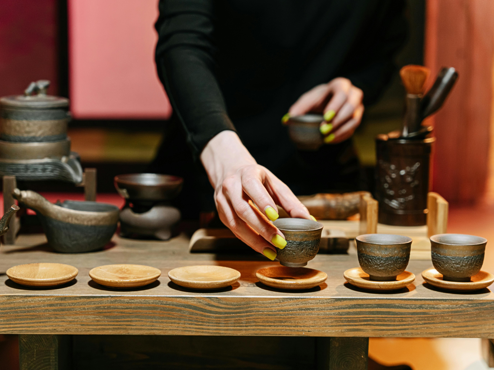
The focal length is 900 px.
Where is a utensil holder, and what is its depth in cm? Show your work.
Location: (402, 179)
Edges: (402, 225), (403, 139)
Size in pixels = sqrt((403 - 402)^2 + (225 - 139)^2) = 86 px
Physical size ≈ 11.3 cm
Distance from the camera = focal length * physical size / size in pixels = 900 * 11.3 / 86 = 118.3 cm
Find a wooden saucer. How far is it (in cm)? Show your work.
Location: (291, 277)
Edges: (256, 276), (327, 277)
Size in pixels = sqrt((327 - 256)^2 + (277 - 276)^2) = 71 px
Physical size ≈ 7.8 cm
Distance from the camera = focal length * physical size / size in pixels = 900 * 7.8 / 71 = 98.9 cm
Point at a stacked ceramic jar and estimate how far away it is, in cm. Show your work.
Location: (34, 138)
Edges: (29, 85), (40, 180)
Size in pixels = sqrt((40 - 29)^2 + (180 - 85)^2) = 96 px
Physical size ≈ 12.5 cm
Distance from the camera = focal length * physical size / size in pixels = 900 * 12.5 / 96 = 117.2 cm
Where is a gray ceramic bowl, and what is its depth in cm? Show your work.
Location: (78, 231)
Edges: (44, 233), (117, 220)
Size in pixels = sqrt((117 - 44)^2 + (233 - 220)^2) = 74 px
Physical size ≈ 9.2 cm
Distance from the camera = focal length * physical size / size in pixels = 900 * 9.2 / 74 = 111.9 cm
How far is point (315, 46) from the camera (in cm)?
142.2
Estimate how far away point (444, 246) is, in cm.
97.4
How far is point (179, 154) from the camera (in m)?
1.38
